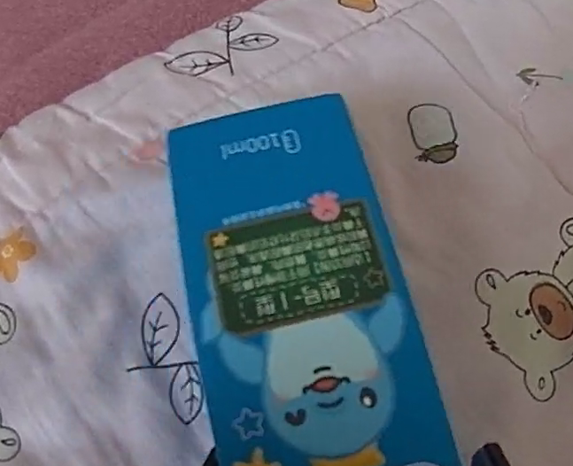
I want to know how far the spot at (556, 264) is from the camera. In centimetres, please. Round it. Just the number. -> 15
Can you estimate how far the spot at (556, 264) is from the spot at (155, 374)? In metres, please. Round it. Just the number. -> 0.12
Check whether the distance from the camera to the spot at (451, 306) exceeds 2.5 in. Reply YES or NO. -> YES
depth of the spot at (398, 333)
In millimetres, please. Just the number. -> 110
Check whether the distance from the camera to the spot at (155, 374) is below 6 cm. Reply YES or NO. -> NO
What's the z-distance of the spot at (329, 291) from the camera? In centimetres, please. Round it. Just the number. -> 12
